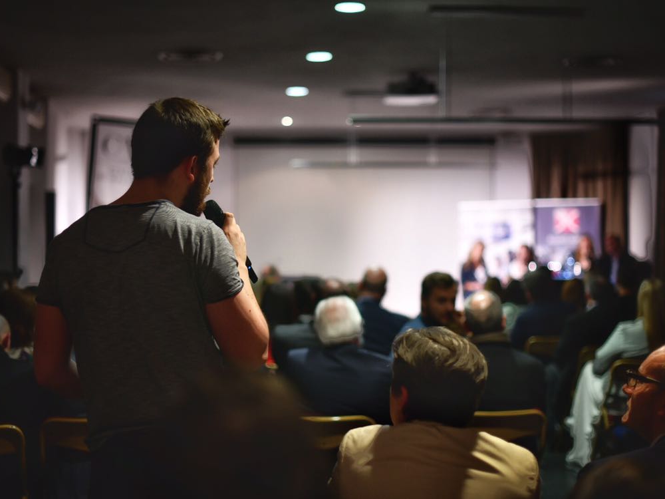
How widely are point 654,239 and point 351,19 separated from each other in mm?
6847

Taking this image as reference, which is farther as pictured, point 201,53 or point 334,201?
point 334,201

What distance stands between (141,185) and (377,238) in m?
12.0

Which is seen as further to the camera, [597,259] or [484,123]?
[597,259]

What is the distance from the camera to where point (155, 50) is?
7104 millimetres

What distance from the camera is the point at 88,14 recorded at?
586 centimetres

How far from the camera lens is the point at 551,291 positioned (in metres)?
5.87

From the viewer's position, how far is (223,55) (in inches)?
289

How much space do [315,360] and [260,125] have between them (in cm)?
923

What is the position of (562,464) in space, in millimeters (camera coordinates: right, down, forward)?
(1441, 1345, 5185)

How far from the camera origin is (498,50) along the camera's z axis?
23.9ft

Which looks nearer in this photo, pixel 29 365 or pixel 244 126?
pixel 29 365

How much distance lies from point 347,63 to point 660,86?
385 centimetres

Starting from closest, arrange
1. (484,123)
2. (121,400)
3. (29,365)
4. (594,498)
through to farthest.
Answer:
(594,498) < (121,400) < (29,365) < (484,123)

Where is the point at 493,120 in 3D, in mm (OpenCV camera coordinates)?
(1332, -1063, 6845)

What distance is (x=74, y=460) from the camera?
3.46m

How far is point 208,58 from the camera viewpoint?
24.1 ft

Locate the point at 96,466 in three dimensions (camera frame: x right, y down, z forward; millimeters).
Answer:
(-437, 400, 1527)

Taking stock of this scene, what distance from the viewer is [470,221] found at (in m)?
12.6

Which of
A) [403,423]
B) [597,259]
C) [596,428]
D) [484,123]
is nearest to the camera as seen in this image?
[403,423]

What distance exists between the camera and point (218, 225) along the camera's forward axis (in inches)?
68.0

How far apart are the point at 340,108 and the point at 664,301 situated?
22.0ft

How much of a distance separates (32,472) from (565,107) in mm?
8875
